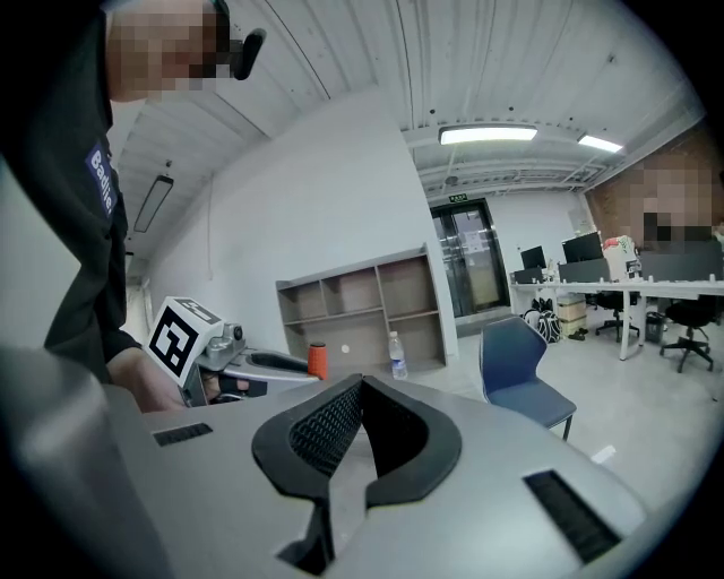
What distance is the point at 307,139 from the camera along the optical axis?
1.012 m

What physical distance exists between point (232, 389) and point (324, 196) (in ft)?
3.601

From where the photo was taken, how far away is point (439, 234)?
127.81 inches

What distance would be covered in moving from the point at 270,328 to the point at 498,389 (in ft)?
4.895

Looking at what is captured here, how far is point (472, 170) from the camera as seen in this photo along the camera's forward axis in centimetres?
206.8

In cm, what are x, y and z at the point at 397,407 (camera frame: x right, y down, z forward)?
(1.6, 5.8, 7.4)

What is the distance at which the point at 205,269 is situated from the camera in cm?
131.4

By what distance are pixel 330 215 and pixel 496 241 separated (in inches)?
141.28

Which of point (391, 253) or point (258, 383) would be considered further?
point (391, 253)

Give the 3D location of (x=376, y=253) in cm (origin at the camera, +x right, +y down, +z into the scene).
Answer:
(6.5, -20.1, 91.7)

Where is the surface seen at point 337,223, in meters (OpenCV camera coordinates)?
(-0.156, -0.397, 0.961)

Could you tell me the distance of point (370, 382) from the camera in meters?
0.097

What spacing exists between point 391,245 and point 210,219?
70.72 inches

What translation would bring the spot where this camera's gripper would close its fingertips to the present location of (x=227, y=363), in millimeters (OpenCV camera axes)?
(-134, 22, 35)

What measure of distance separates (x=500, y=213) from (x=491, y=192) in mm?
470

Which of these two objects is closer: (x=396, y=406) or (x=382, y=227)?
(x=396, y=406)

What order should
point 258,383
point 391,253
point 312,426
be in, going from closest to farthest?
point 312,426 → point 258,383 → point 391,253

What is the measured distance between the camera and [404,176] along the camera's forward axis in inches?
34.41

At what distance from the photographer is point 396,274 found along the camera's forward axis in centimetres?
89.8

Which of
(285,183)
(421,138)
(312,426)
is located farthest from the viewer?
(421,138)

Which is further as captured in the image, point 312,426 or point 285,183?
point 285,183

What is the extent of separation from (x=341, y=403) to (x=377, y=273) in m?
0.734

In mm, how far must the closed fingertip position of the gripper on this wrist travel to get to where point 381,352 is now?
891

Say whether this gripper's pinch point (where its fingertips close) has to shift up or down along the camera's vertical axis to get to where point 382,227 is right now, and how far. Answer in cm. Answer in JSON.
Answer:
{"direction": "up", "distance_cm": 39.9}

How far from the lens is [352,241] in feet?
3.096

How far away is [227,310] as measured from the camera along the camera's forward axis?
121.8cm

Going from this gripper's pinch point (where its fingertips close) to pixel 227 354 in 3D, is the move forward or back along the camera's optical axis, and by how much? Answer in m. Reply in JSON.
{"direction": "forward", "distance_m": 0.042}
